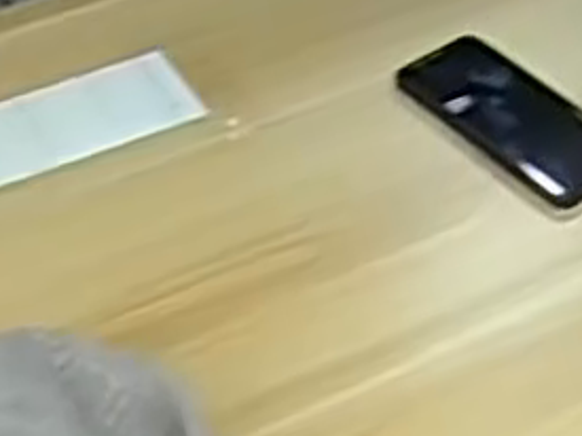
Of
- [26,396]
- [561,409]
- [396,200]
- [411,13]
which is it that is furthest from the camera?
[411,13]

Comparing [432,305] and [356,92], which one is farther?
[356,92]

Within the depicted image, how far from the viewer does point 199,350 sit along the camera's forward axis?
81.1 cm

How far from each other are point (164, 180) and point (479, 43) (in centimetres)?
24.3

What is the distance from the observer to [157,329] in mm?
824

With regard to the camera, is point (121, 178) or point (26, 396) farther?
point (121, 178)

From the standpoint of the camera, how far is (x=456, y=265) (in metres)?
0.88

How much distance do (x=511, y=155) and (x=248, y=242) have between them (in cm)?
17.9

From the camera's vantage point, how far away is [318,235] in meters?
0.89

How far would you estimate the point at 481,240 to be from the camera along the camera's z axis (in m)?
0.89

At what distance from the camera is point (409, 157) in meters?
0.92

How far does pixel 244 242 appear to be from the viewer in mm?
890

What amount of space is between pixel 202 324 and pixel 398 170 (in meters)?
0.18

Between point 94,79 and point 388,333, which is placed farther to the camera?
point 94,79

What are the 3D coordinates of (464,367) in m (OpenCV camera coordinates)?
(0.100, 0.086, 0.829)

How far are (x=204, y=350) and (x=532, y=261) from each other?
213mm

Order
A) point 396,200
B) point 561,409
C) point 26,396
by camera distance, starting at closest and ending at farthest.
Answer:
point 26,396 → point 561,409 → point 396,200

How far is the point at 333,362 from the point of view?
0.82 m

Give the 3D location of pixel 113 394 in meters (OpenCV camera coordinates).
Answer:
(-0.084, 0.084, 0.660)

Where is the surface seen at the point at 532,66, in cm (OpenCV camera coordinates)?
(16.1, -10.2, 96.6)

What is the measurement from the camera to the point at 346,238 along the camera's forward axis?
88.7 centimetres

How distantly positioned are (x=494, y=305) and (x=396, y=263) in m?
0.06

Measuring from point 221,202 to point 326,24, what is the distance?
17.5 centimetres
